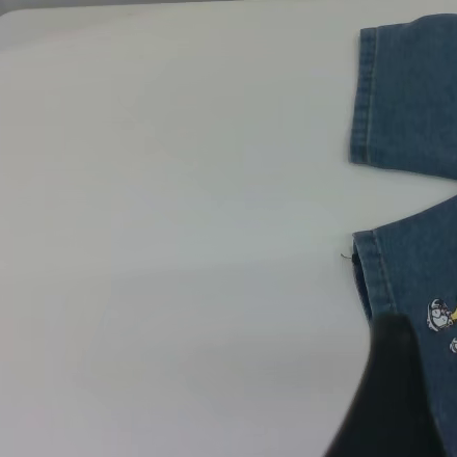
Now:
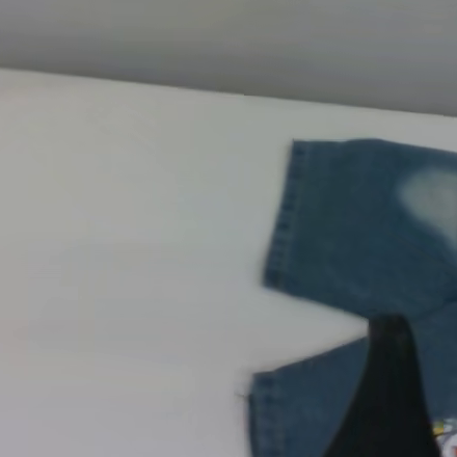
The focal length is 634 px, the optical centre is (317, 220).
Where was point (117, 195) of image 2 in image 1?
[200, 100]
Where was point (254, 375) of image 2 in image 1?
[354, 235]
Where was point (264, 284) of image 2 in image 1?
[351, 160]
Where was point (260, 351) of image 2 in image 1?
[356, 218]
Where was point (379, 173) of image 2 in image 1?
[453, 46]
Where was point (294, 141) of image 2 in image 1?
[362, 30]
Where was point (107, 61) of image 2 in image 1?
out of view
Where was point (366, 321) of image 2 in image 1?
out of view
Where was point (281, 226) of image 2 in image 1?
[361, 108]
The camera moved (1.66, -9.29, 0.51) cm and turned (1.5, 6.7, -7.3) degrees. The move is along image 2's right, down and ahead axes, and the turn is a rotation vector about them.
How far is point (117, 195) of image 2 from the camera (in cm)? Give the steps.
Match in image 1: (200, 100)
Lens distortion: small
With the camera's turn undone = (200, 100) rotated by (-1.5, -6.7, 7.3) degrees = (138, 95)
Parallax in y = 95 - 195 = -100 px
Pixels from centre = 95 - 220 = -125 px
Depth = (focal length * move down - pixels from centre * move ahead) / parallax = (634 * (-9.29) - (-125) * 0.51) / (-100) = (-5889.86 - (-63.75)) / (-100) = -5826.11 / (-100) = 58.3 cm
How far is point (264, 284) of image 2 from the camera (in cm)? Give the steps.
Match in image 1: (351, 160)
Lens distortion: small
With the camera's turn undone = (351, 160) rotated by (-1.5, -6.7, 7.3) degrees = (283, 177)
Parallax in y = 177 - 284 = -107 px
Pixels from centre = 177 - 220 = -43 px
Depth = (focal length * move down - pixels from centre * move ahead) / parallax = (634 * (-9.29) - (-43) * 0.51) / (-107) = (-5889.86 - (-21.93)) / (-107) = -5867.93 / (-107) = 54.8 cm
